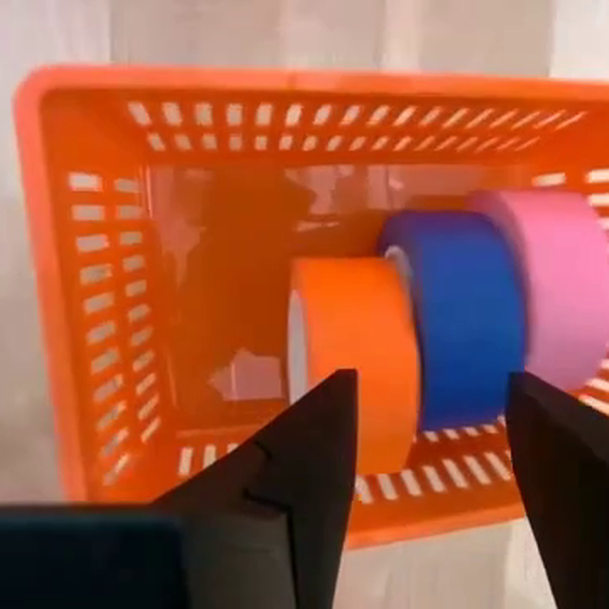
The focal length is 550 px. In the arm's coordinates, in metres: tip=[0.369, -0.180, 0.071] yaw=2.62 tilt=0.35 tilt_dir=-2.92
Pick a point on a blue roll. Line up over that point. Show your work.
Blue roll: pixel (447, 246)
Spot straight below the gripper: (413, 375)
Offset right in the picture ~ 0.012 m
Offset up in the picture ~ 0.030 m
Picture right, in the arm's axes = (cos(yaw), sin(yaw)) = (cos(2.62), sin(2.62)) = (-0.867, 0.498)
Picture up, in the arm's axes = (-sin(yaw), cos(yaw)) = (-0.498, -0.867)
Move = offset right * picture right + offset up * picture up = 0.012 * (-0.867, 0.498) + 0.030 * (-0.498, -0.867) = (-0.025, -0.020) m
Goal = tip + move = (0.369, -0.180) + (-0.025, -0.020) = (0.344, -0.200) m
Length of the move = sqrt((-0.025)**2 + (-0.020)**2) = 0.032 m
Already lined up (within 0.02 m)? 0.032 >= 0.02, so no
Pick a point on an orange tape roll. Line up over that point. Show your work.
Orange tape roll: pixel (349, 310)
Spot straight below the gripper: (413, 375)
Offset right in the picture ~ -0.013 m
Offset up in the picture ~ 0.015 m
Picture right, in the arm's axes = (cos(yaw), sin(yaw)) = (cos(2.62), sin(2.62)) = (-0.867, 0.498)
Picture up, in the arm's axes = (-sin(yaw), cos(yaw)) = (-0.498, -0.867)
Move = offset right * picture right + offset up * picture up = -0.013 * (-0.867, 0.498) + 0.015 * (-0.498, -0.867) = (0.004, -0.019) m
Goal = tip + move = (0.369, -0.180) + (0.004, -0.019) = (0.373, -0.199) m
Length of the move = sqrt(0.004**2 + (-0.019)**2) = 0.019 m
Already lined up (within 0.02 m)? 0.019 < 0.02, so yes
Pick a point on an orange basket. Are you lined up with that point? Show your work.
Orange basket: pixel (210, 171)
Spot straight below the gripper: (413, 375)
Offset right in the picture ~ -0.046 m
Offset up in the picture ~ 0.051 m
Picture right, in the arm's axes = (cos(yaw), sin(yaw)) = (cos(2.62), sin(2.62)) = (-0.867, 0.498)
Picture up, in the arm's axes = (-sin(yaw), cos(yaw)) = (-0.498, -0.867)
Move = offset right * picture right + offset up * picture up = -0.046 * (-0.867, 0.498) + 0.051 * (-0.498, -0.867) = (0.014, -0.067) m
Goal = tip + move = (0.369, -0.180) + (0.014, -0.067) = (0.383, -0.247) m
Length of the move = sqrt(0.014**2 + (-0.067)**2) = 0.068 m
Lined up (within 0.02 m)? 0.068 >= 0.02, so no
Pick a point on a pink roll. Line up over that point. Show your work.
Pink roll: pixel (545, 219)
Spot straight below the gripper: (413, 375)
Offset right in the picture ~ 0.038 m
Offset up in the picture ~ 0.037 m
Picture right, in the arm's axes = (cos(yaw), sin(yaw)) = (cos(2.62), sin(2.62)) = (-0.867, 0.498)
Picture up, in the arm's axes = (-sin(yaw), cos(yaw)) = (-0.498, -0.867)
Move = offset right * picture right + offset up * picture up = 0.038 * (-0.867, 0.498) + 0.037 * (-0.498, -0.867) = (-0.051, -0.013) m
Goal = tip + move = (0.369, -0.180) + (-0.051, -0.013) = (0.318, -0.193) m
Length of the move = sqrt((-0.051)**2 + (-0.013)**2) = 0.053 m
Already lined up (within 0.02 m)? 0.053 >= 0.02, so no
